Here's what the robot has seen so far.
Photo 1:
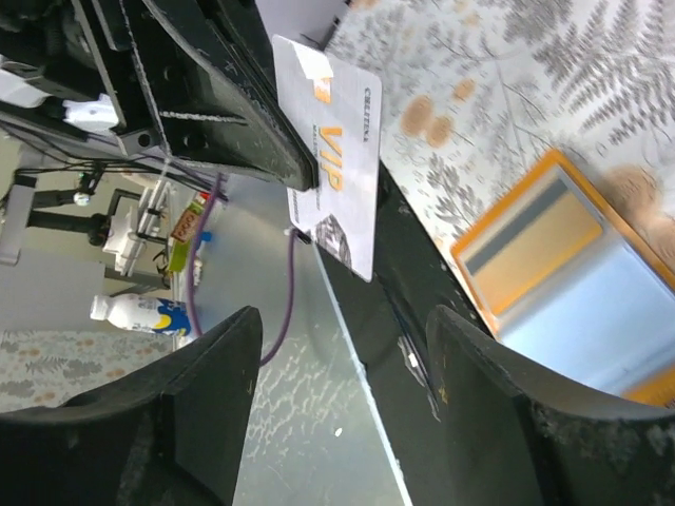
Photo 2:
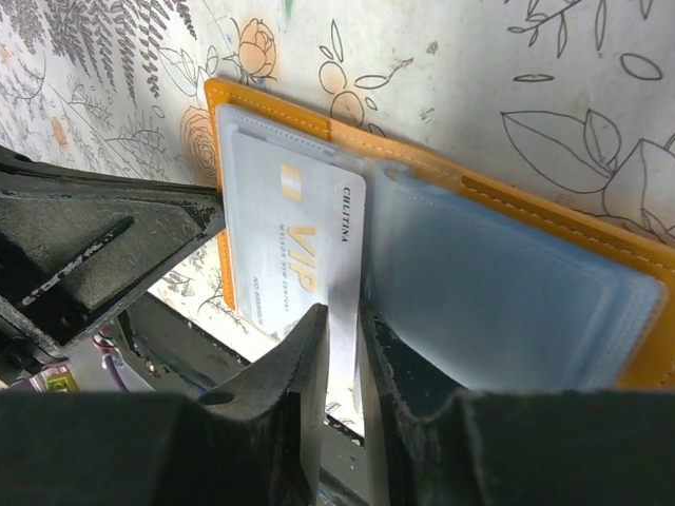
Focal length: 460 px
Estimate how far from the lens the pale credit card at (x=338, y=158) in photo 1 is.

About 6.4 inches.

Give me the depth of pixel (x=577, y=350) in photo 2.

Close to 3.9 inches.

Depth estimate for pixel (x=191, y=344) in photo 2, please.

Maybe 11.6 inches.

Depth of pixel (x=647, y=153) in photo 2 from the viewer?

That's 3.3 inches.

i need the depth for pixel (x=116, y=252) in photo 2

Roughly 6.9 inches from the viewpoint.

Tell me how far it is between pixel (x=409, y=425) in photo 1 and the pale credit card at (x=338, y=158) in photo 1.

Roughly 9.8 inches.

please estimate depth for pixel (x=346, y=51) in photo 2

4.7 inches.

